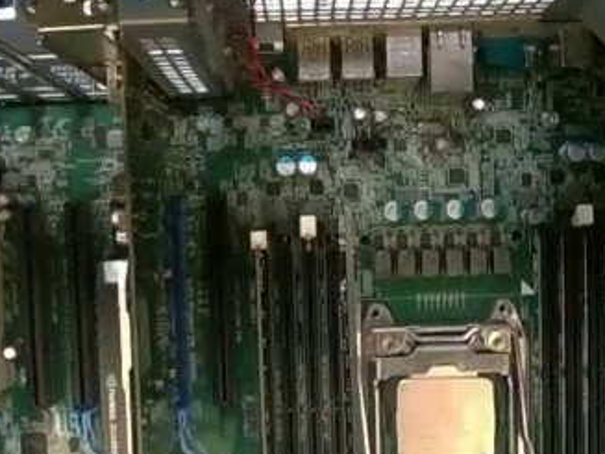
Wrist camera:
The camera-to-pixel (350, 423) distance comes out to 0.315 meters.
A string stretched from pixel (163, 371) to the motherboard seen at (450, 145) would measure 0.154 meters.
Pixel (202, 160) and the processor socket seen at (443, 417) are 0.153 meters apart.
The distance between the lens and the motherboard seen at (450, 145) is 0.318 meters.
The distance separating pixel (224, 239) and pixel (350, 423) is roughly 0.097 meters.
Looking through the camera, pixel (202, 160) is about 0.320 meters away.
